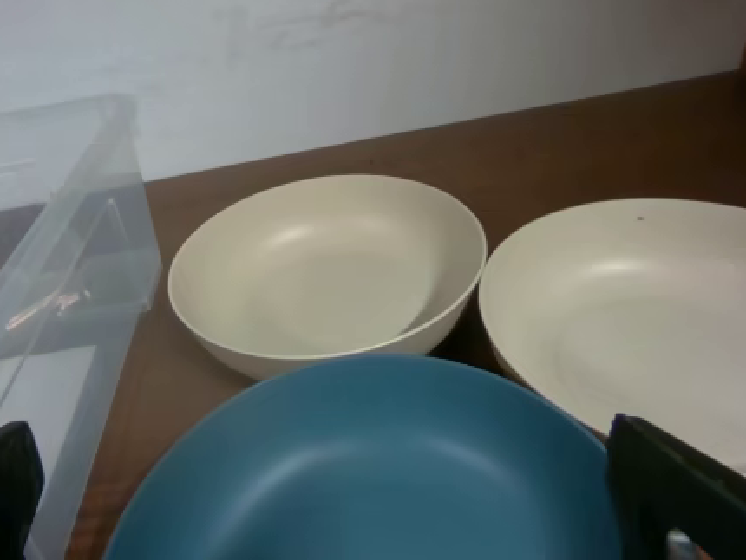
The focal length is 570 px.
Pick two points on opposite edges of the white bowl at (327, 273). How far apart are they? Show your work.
Physical size ≈ 19.8 cm
Opposite edges: (171, 295), (487, 249)
Size in pixels = √((487 − 171)² + (295 − 249)²) = 319 px
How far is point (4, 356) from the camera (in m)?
0.219
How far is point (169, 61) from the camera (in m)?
0.559
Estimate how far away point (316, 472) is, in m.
0.272
